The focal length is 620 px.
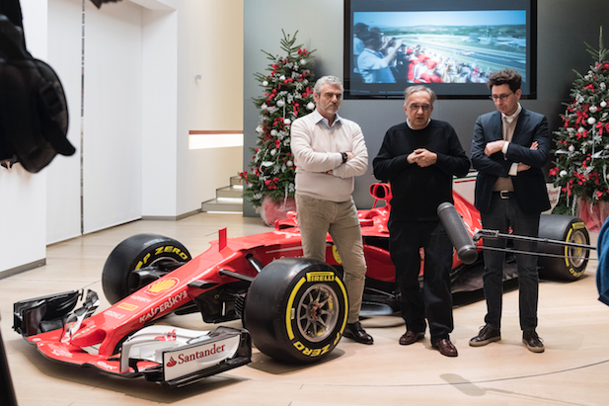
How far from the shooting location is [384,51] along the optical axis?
29.2 feet

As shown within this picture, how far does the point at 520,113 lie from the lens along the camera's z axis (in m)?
3.91

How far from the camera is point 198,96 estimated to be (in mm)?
10640

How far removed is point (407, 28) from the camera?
8.88m

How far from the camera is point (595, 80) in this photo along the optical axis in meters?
8.19

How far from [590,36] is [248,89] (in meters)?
5.00

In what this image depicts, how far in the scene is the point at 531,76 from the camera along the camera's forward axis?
28.8ft

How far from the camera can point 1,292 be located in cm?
482

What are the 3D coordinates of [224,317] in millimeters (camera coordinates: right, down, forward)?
(-464, 666, 3642)

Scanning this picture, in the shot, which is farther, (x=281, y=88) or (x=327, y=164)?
(x=281, y=88)

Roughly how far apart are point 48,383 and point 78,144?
526cm

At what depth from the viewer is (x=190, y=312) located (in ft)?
13.1

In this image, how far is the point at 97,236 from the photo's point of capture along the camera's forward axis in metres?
7.85

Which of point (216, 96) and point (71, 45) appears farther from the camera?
point (216, 96)

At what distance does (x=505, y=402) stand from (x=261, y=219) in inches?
272

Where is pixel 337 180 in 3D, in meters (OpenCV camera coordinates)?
(0.20, -0.14, 3.78)

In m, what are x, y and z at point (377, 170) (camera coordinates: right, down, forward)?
(0.45, -0.20, 3.84)

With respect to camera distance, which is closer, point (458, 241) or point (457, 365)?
point (458, 241)

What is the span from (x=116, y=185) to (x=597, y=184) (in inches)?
254

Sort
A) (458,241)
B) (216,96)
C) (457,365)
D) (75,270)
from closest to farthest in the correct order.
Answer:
1. (458,241)
2. (457,365)
3. (75,270)
4. (216,96)

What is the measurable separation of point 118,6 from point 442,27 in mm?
4501

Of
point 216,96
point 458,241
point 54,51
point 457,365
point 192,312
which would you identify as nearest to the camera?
point 458,241

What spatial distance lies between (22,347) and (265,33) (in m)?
6.77
